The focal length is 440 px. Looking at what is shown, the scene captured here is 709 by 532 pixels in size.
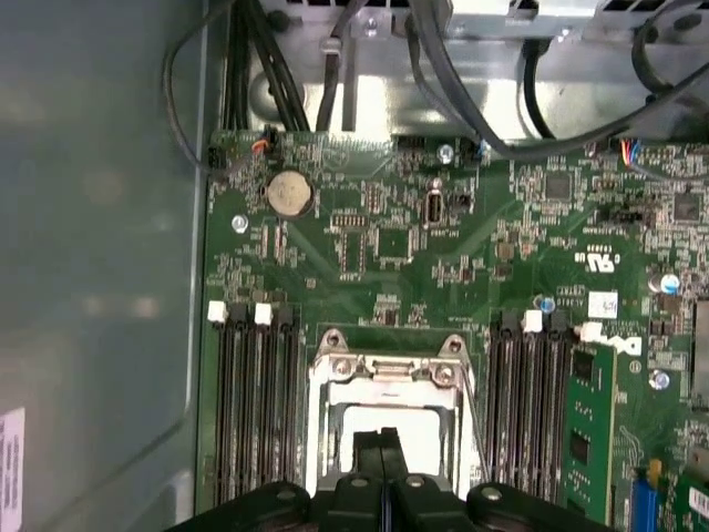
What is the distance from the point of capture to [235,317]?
0.189 meters

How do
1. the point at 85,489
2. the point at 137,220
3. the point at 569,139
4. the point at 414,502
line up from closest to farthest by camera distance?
the point at 414,502, the point at 85,489, the point at 137,220, the point at 569,139

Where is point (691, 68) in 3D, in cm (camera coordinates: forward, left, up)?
(21.1, -16.5, 9.8)

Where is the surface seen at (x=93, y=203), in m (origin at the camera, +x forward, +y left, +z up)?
(0.129, 0.076, 0.020)

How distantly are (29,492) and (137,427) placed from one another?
5.1cm

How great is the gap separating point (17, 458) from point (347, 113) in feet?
0.609

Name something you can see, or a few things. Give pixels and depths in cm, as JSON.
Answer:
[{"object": "green board", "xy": [388, 254], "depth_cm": 20.3}, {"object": "small round silver battery", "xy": [290, 192], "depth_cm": 20.0}]

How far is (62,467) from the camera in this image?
11.9 cm

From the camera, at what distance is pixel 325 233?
0.672 feet

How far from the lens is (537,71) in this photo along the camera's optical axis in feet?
0.699

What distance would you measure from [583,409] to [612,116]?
5.49 inches

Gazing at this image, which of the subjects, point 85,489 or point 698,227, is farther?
point 698,227

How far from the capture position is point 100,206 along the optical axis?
132mm

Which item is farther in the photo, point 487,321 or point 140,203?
point 487,321

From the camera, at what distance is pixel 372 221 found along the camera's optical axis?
0.669ft

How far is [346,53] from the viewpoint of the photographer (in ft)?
0.718

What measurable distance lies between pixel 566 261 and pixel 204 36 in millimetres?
193

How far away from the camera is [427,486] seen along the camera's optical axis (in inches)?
4.20
